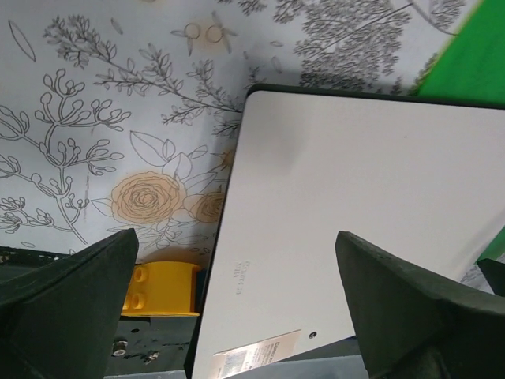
<question>Would cropping away the right half of this picture keep the yellow block at (160, 288) in view?</question>
<answer>Yes.</answer>
<question>To move the cloth at (23, 119) toward the frame edge it is already nearest, should the wrist yaw left or right?</question>
<answer>Right.</answer>
<question>To drag the yellow block at (160, 288) away from the centre of the photo, which way should it be pulled, left or right?</question>
<answer>Left.</answer>
<question>Moving the cloth at (23, 119) which way, right or left, would make it more off-centre in the picture?</question>
<answer>Left.</answer>
